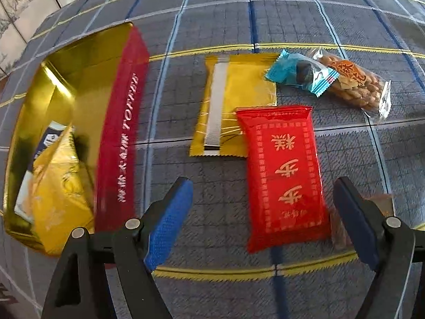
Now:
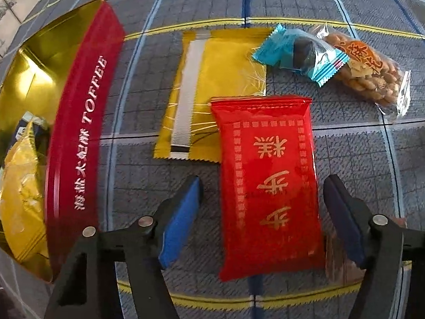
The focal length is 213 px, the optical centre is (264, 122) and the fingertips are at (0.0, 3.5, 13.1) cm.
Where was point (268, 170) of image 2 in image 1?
[283, 159]
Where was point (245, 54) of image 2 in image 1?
[259, 74]
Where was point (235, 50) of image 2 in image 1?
[251, 71]
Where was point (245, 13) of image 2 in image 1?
[254, 39]
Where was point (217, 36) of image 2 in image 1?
[235, 60]
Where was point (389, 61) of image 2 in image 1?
[372, 74]
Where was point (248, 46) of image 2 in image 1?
[261, 68]
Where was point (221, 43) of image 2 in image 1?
[239, 65]
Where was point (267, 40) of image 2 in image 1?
[275, 63]
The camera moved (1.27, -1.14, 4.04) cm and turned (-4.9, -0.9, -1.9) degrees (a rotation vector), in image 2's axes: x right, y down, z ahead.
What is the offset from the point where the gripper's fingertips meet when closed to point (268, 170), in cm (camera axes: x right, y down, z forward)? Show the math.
Same point in image 1: (283, 159)
Lens distortion: small
Corrected for the turn = (283, 159) rotated by (4.9, 0.9, 1.9) degrees = (285, 141)
Disparity in y = 141 - 170 = -29 px
Pixels from centre = 141 - 122 = 19 px
Depth = (focal length * move down - pixels from centre * move ahead) / disparity = (213 * (-1.14) - 19 * 4.04) / (-29) = (-242.82 - 76.76) / (-29) = -319.58 / (-29) = 11.0 cm
Right of the camera = (x - centre x) * depth / focal length = (268 - 264) * 11.0 / 213 = 0.2 cm
Down from the camera = (y - centre y) * depth / focal length = (170 - 122) * 11.0 / 213 = 2.5 cm
Offset = (right, down, depth) - fingertips = (0.2, 2.5, 11.0) - (0.0, 3.5, 13.1) = (0.2, -1.0, -2.1) cm
Between the fingers? maybe
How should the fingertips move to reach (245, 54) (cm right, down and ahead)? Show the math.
Same point in image 1: (259, 74)
Lens distortion: small
Corrected for the turn = (259, 74) rotated by (4.9, 0.9, 1.9) degrees = (264, 54)
Disparity in x = 264 - 245 = 19 px
Pixels from centre = 264 - 264 = 0 px
Depth = (focal length * move right - pixels from centre * move ahead) / disparity = (213 * 1.27 - 0 * 4.04) / 19 = (270.51 - 0) / 19 = 270.51 / 19 = 14.2 cm
Right of the camera ~ -1.3 cm
Down from the camera ~ -4.8 cm
Offset = (right, down, depth) - fingertips = (-1.3, -4.8, 14.2) - (0.0, 3.5, 13.1) = (-1.3, -8.3, 1.1) cm
Between the fingers? no
